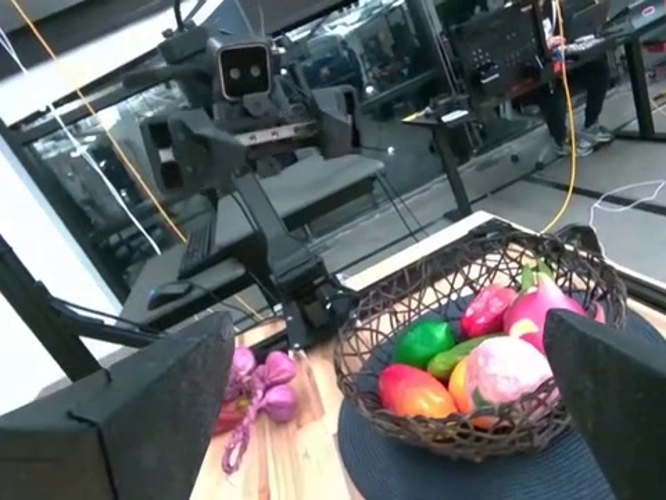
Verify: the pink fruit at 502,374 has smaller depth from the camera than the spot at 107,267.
yep
